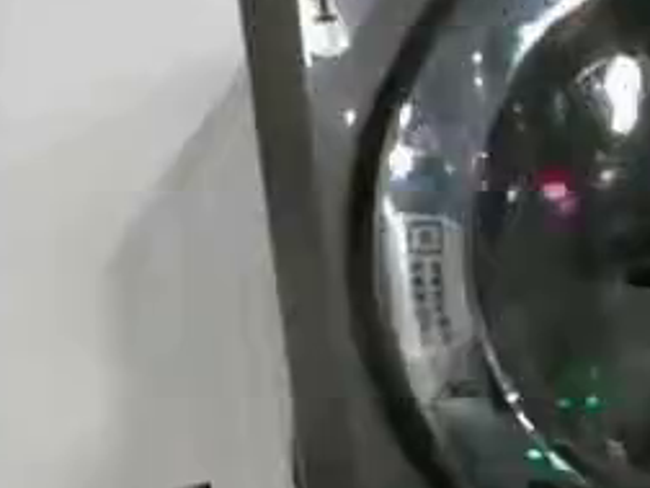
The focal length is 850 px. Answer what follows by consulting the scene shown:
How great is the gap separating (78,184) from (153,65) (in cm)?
19.9

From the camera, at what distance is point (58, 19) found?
4.072 ft

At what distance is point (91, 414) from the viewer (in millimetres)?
1197

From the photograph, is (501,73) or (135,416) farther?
(135,416)

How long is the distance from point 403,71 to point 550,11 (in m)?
0.116

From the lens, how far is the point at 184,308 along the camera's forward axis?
1205mm

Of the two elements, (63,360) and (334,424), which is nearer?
(334,424)

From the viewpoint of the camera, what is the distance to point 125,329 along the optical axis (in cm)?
120.4

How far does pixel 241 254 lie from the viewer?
1.208 metres

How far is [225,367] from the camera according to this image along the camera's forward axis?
47.15 inches

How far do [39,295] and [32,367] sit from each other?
0.103 metres

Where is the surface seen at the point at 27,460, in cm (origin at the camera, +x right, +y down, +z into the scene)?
(-42.3, 30.8, 119.6)

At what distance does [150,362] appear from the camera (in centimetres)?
120.0

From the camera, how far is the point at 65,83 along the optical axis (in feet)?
4.045

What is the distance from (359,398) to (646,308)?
229 mm

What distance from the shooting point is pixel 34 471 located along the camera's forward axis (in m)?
1.194

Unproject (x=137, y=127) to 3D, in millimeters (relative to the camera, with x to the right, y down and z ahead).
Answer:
(-265, -162, 1225)

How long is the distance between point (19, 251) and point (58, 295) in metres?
0.083

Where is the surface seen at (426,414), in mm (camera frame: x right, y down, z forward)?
(74, 125, 615)

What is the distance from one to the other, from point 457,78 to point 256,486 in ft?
2.459

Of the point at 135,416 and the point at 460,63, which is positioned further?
the point at 135,416
